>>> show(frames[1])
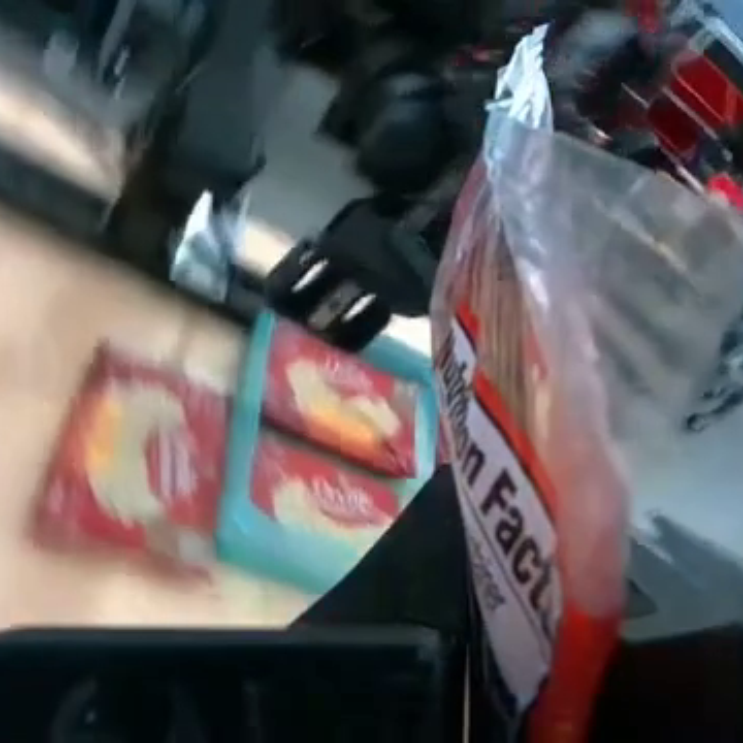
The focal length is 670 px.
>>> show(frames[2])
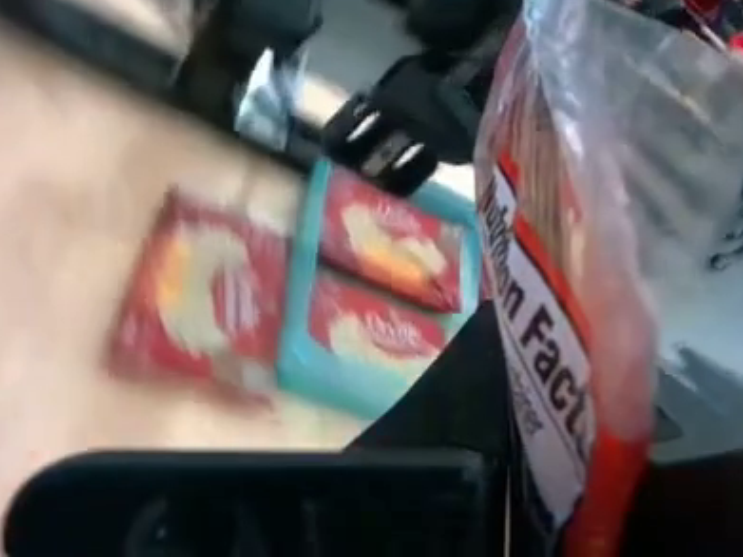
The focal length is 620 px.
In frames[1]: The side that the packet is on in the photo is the left.
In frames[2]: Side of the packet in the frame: left.
